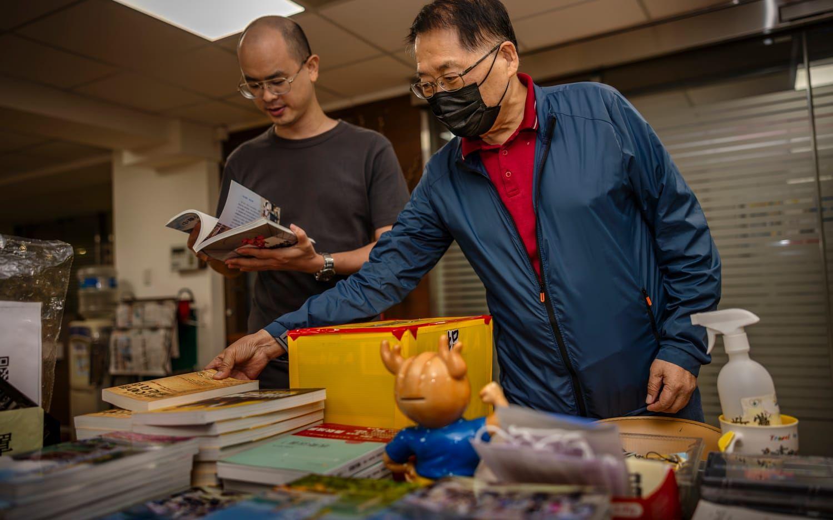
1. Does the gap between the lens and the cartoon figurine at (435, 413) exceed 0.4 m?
Yes
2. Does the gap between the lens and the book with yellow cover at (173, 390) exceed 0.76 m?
Yes
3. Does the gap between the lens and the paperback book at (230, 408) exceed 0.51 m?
Yes
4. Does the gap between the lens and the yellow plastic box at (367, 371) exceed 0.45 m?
Yes
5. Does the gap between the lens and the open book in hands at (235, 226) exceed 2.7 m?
No
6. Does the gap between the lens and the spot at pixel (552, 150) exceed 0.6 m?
Yes
